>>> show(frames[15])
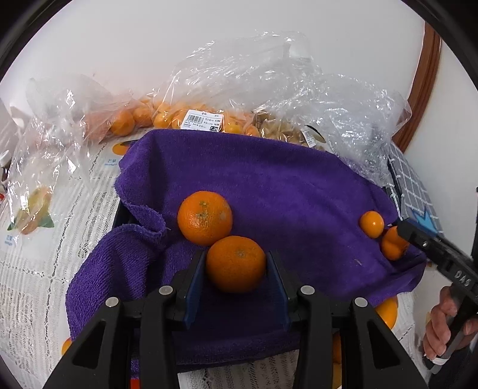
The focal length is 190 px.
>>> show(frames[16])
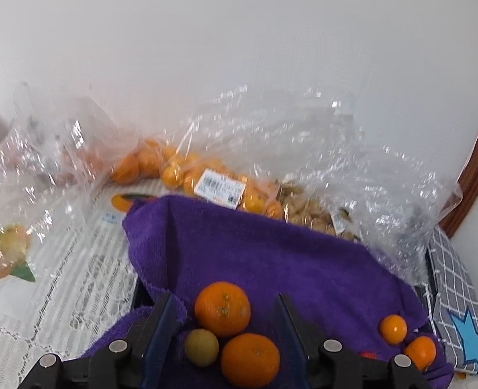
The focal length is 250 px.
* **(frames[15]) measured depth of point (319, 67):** 309 mm
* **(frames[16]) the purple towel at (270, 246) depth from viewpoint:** 265 mm
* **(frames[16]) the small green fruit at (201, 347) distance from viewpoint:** 131 mm
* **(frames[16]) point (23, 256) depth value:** 148 mm
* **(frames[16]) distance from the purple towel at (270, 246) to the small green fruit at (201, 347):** 150 mm
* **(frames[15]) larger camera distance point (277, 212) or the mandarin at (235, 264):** point (277, 212)
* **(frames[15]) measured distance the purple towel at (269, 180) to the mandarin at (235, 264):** 137 mm
